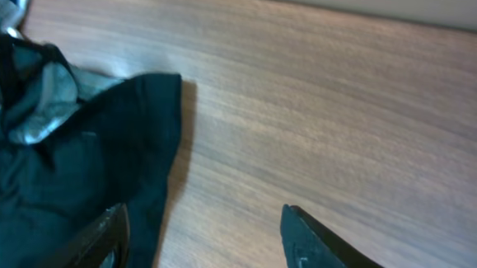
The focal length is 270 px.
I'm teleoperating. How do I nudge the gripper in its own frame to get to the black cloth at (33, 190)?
Left by 25.9 cm, down by 18.4 cm, forward by 23.3 cm.
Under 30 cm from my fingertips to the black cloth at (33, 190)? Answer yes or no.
No.
